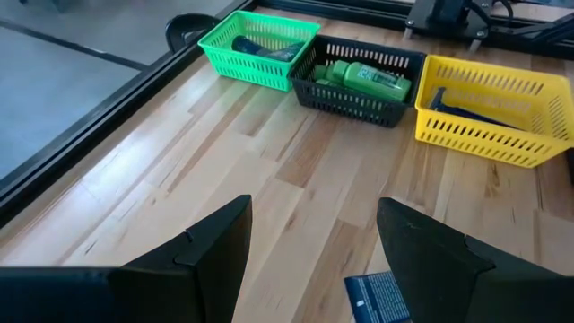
To line the gripper up with the black bin at (347, 102), it should move sixty-one millimetres right and four millimetres up.
Looking down the gripper's axis, the fingertips are behind the black bin at (347, 102) by two hundred sixty-seven millimetres.
